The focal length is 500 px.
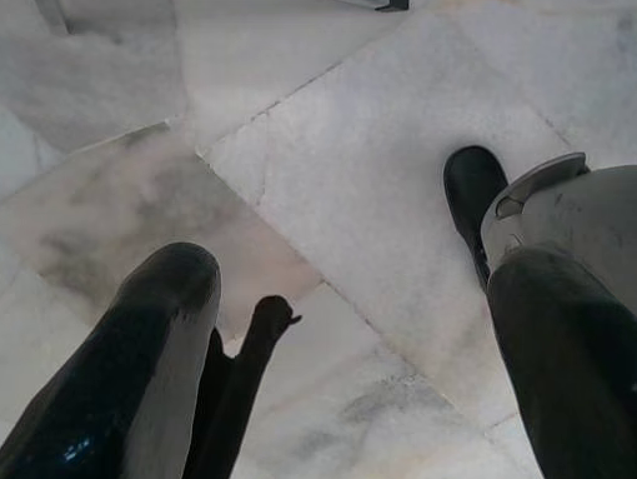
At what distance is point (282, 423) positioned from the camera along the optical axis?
69.5cm

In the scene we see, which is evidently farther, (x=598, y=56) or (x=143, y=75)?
(x=143, y=75)

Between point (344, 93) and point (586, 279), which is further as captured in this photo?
point (344, 93)

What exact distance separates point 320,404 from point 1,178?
524 millimetres

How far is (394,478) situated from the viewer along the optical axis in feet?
2.269

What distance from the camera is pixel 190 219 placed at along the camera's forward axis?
25.40 inches

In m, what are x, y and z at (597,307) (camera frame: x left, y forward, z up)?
(-0.041, 0.074, -0.010)

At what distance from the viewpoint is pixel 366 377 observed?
2.171 feet

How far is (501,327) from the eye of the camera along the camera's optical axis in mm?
98

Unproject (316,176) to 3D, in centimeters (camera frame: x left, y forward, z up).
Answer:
(0.1, 61.3, 7.5)

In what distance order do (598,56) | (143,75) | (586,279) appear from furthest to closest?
(143,75)
(598,56)
(586,279)

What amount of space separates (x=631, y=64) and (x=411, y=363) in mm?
422

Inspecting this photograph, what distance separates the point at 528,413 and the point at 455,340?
0.572m

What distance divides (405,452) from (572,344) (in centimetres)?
67.1

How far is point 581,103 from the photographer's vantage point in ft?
1.837

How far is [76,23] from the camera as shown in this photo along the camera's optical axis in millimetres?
606

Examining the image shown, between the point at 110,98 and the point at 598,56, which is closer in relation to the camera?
the point at 598,56

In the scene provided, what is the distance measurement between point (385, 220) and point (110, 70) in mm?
380

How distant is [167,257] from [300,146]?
52.6cm

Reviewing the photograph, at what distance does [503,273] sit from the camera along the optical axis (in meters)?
0.099

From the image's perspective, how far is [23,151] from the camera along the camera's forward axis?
0.655 m

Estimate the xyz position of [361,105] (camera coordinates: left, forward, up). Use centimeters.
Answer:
(-5.1, 58.9, 15.5)

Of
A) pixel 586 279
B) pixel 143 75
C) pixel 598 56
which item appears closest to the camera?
pixel 586 279
